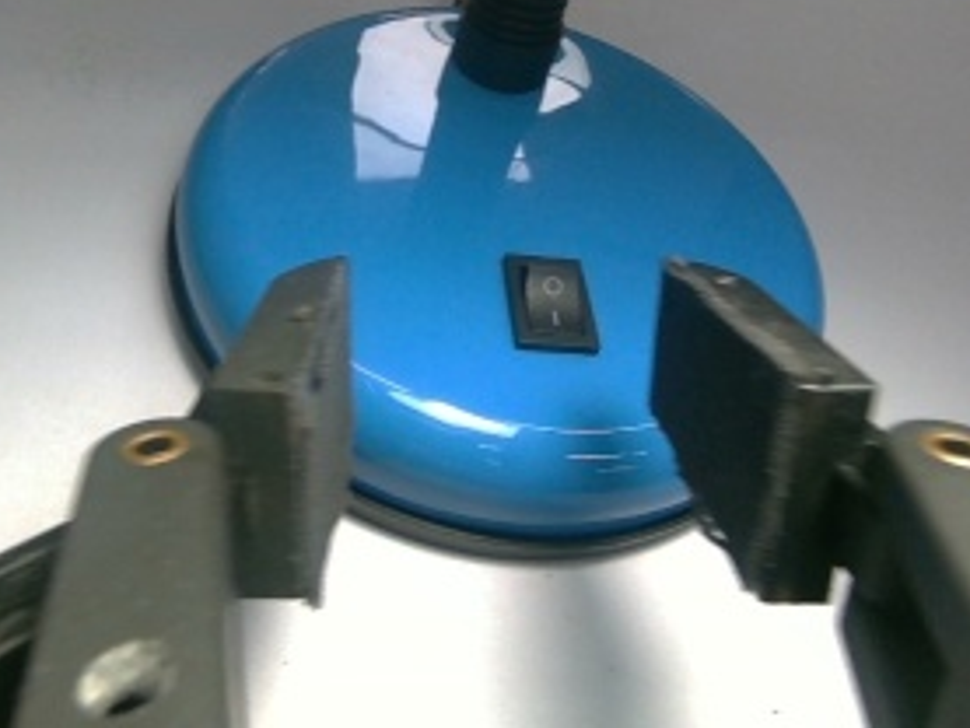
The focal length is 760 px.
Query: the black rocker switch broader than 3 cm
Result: No
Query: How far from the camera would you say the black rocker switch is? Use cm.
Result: 14
